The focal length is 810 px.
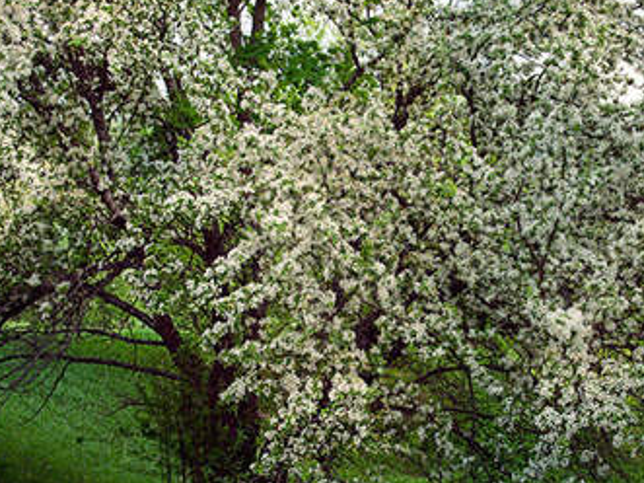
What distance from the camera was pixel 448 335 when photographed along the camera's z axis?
8588 millimetres

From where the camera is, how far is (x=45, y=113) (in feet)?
35.3

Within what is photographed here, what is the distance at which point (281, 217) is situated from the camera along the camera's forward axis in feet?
26.3

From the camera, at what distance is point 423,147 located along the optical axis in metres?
9.76

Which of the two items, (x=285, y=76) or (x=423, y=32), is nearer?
(x=423, y=32)

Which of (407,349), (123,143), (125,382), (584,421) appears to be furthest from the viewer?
(125,382)

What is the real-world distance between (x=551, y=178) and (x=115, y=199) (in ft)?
17.9

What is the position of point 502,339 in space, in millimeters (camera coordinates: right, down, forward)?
(2051, 1111, 8967)

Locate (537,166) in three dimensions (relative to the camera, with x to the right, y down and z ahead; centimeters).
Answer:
(234, -81, 865)

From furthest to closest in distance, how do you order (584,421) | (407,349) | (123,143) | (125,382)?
(125,382) → (123,143) → (407,349) → (584,421)

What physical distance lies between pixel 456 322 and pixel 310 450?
2062 mm

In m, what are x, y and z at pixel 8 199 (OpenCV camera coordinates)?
(-3.70, -0.48, 9.91)

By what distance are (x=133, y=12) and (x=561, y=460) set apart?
23.3 feet

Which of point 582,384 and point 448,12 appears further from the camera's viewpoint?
point 448,12

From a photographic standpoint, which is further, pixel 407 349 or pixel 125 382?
pixel 125 382

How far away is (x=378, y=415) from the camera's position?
904cm

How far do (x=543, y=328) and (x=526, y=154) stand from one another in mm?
1898

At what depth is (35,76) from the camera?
10707mm

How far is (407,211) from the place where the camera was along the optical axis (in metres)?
9.42

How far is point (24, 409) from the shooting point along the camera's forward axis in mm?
17802

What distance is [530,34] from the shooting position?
10.5 m

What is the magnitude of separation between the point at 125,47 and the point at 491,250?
4.99 meters

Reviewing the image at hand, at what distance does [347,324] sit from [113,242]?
3.55 metres
